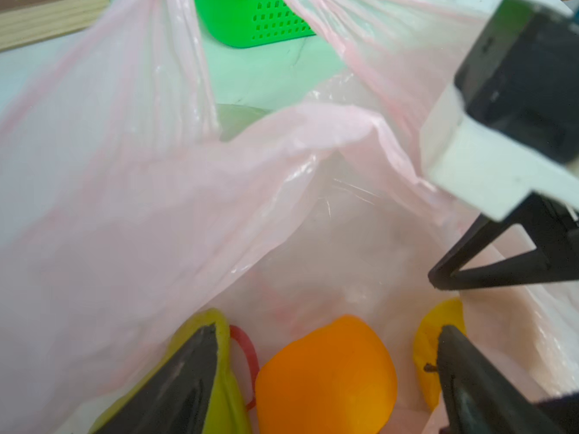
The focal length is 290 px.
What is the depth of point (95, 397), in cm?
16.3
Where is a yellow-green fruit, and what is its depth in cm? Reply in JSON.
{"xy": [226, 374], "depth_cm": 15.4}
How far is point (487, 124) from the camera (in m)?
0.07
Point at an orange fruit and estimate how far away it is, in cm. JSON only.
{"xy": [324, 380], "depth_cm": 13.7}
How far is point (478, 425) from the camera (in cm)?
7.7
